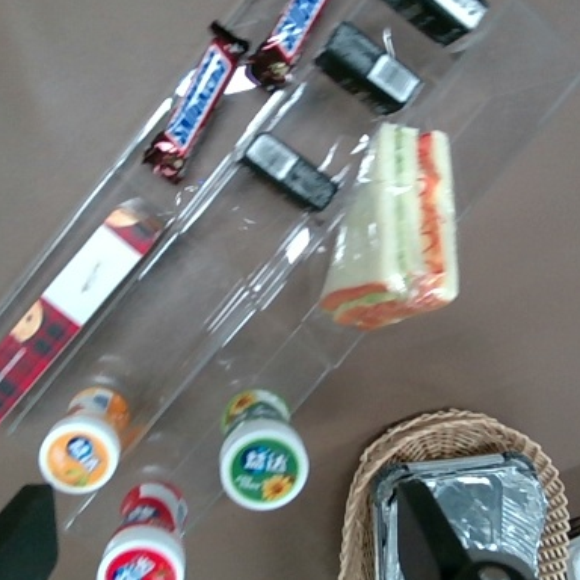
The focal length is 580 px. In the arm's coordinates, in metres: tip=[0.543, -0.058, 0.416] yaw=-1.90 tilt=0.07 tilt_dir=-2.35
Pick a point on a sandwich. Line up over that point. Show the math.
Sandwich: at (397, 227)
Going straight down, the gripper lands at: (234, 275)
Error right in the image ≈ 0.100 m
Error up in the image ≈ 0.056 m
Image right, in the arm's axes = (cos(yaw), sin(yaw)) = (cos(-1.90), sin(-1.90)) = (-0.323, -0.946)
Image up, in the arm's axes = (-sin(yaw), cos(yaw)) = (0.946, -0.323)
Move = error right × image right + error up × image up = 0.100 × (-0.323, -0.946) + 0.056 × (0.946, -0.323) = (0.021, -0.113) m
Target = tip + move = (0.543, -0.058) + (0.021, -0.113) = (0.564, -0.171) m
Distance to move = √(0.021² + (-0.113)²) = 0.115 m
Lined up to begin with (within 0.02 m)? 0.115 ≥ 0.02, so no
